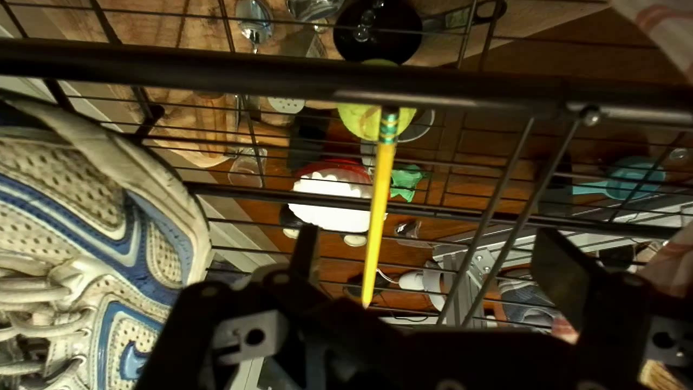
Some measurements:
Query: Which is closest to the camera between the yellow pencil @ (380,189) and the thick rail @ (271,75)?
Result: The thick rail
Query: how far is it the yellow pencil @ (380,189) to the running shoe @ (97,243)
Give it in metres. Round it.
Result: 0.12 m
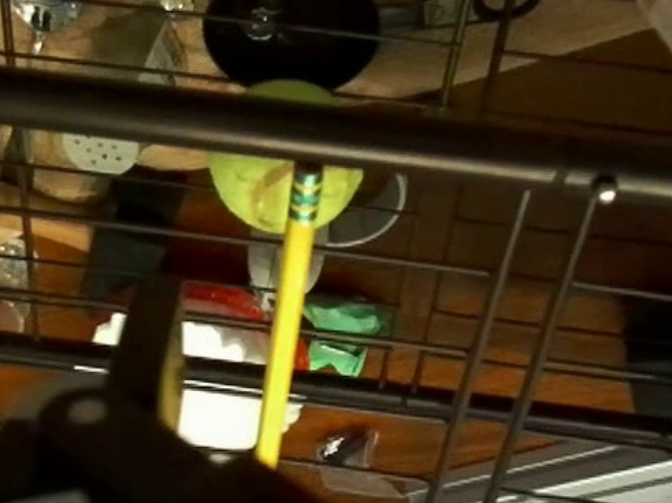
Query: Which is closest to the camera between point (6,496) and the yellow pencil @ (286,325)?
Result: Point (6,496)
Query: how far is it point (182,212) to the yellow pencil @ (286,325)
Give it in metres. Round it.
Result: 0.38 m
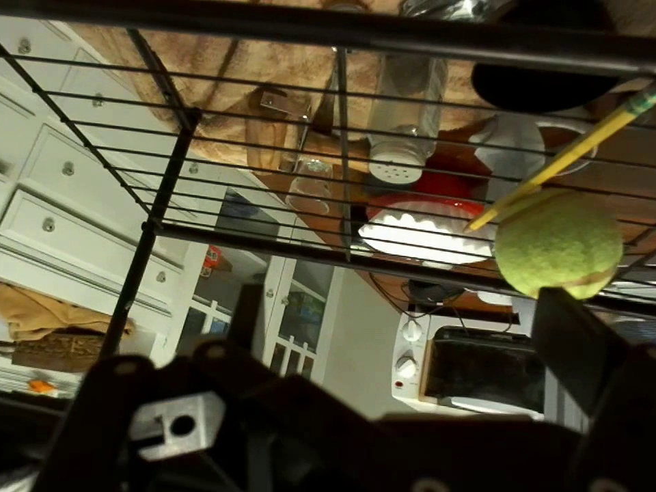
Query: Which is closest to the camera between the tennis ball @ (557,243) and point (238,23)?
Result: Point (238,23)
Query: how far is it point (201,279) to the tennis ball @ (557,243)
Give it in metres. Round it.
Result: 1.85 m
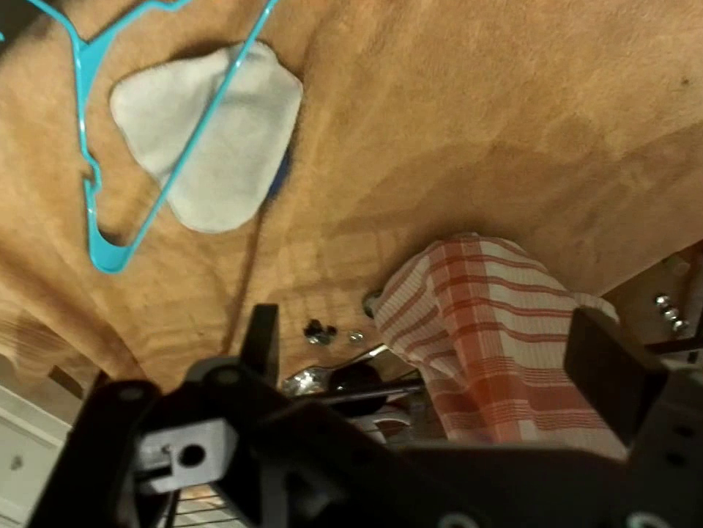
Query: Which is closest to the camera between point (1,403) and point (545,399)?
Result: Point (545,399)
Query: how far is it point (428,171) to point (678,465)
Give it in metres. Round it.
Result: 0.53 m
